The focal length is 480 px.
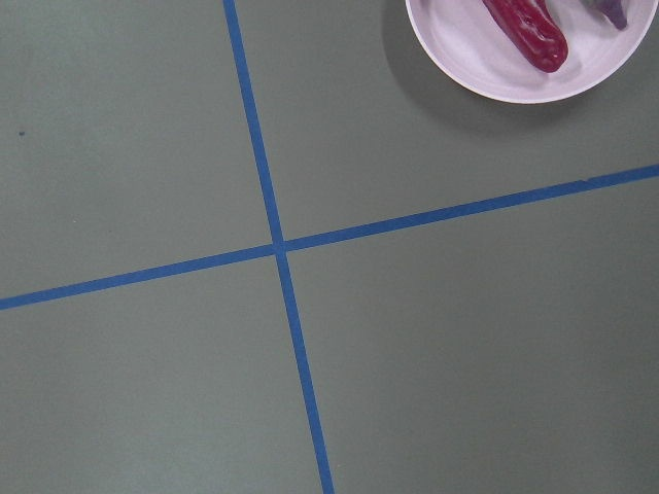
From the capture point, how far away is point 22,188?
0.45m

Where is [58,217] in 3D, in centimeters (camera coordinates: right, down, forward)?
(-25.3, -2.9, 44.6)

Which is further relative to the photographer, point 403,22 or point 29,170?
point 29,170

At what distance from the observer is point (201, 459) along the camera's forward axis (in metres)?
0.44

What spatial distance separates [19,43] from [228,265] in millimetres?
285

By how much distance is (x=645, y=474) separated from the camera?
413 mm

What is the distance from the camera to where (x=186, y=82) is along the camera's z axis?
0.43 meters

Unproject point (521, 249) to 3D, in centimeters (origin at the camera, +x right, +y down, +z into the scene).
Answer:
(16.6, 0.0, 41.3)

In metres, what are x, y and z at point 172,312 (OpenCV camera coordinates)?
(-0.145, 0.058, 0.441)

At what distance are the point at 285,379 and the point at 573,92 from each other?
1.117 feet

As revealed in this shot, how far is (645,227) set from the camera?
1.325 feet

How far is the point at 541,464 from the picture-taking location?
41.9 centimetres

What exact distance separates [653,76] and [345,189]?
27.5 centimetres

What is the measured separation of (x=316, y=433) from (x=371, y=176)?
0.24 m

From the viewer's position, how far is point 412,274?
42.2 centimetres

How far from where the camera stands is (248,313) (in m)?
0.43

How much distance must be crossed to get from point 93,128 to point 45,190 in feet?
0.24

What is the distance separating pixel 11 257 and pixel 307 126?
30.6cm

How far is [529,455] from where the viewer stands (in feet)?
1.38

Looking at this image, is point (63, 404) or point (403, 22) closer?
point (403, 22)
